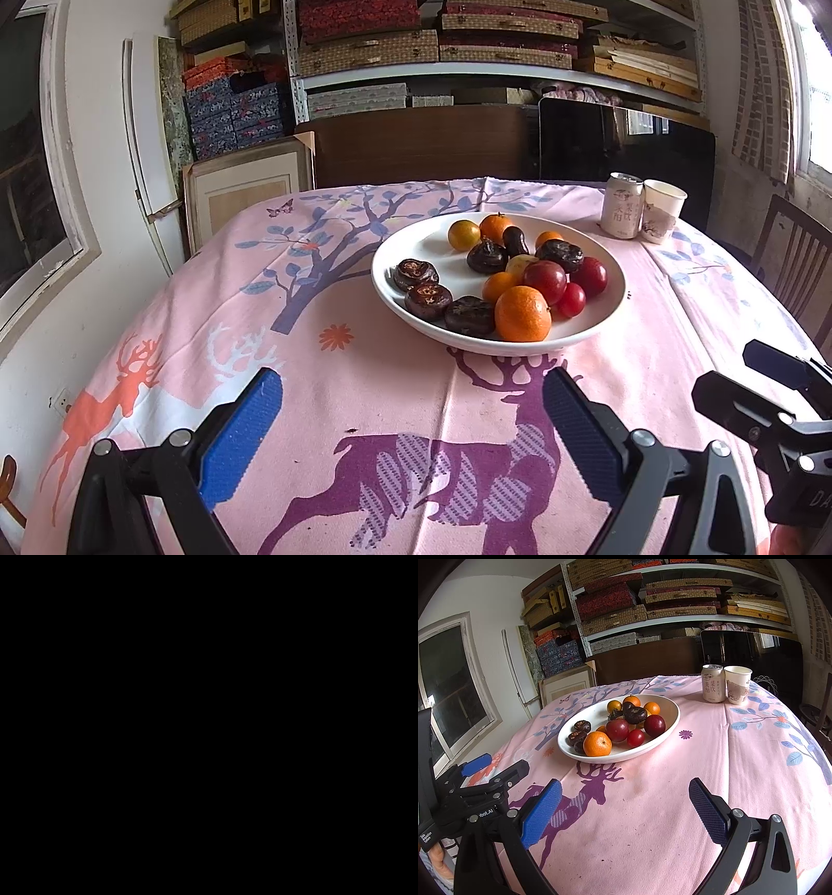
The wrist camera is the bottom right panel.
distance from camera to the can near [712, 683]?
A: 64.4 centimeters
B: 32.8 centimeters
Answer: B
Guess how far the point at [558, 681] is from the lens.
A: 452.4 centimeters
B: 244.9 centimeters
C: 132.5 centimeters
Answer: C
Determine whether the cherry tomato near [636, 738] is located at a distance greater than 40 centimeters from the camera.
A: Yes
B: No
Answer: B
